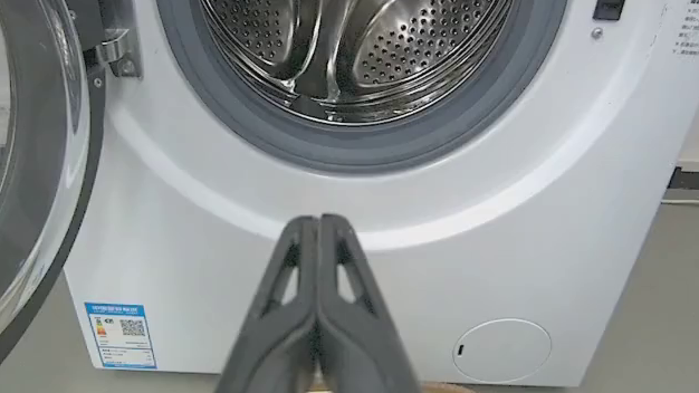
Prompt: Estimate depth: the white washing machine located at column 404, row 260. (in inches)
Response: Looks like 22.4 in.

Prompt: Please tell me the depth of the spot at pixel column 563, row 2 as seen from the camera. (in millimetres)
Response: Roughly 449 mm.

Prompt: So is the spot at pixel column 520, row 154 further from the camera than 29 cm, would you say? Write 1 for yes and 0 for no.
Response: 1

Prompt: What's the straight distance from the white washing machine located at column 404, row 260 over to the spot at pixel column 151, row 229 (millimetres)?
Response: Around 261 mm.

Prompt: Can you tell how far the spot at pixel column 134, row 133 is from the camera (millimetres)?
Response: The spot at pixel column 134, row 133 sits about 504 mm away.

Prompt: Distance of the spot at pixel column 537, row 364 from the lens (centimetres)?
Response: 65.8 cm.

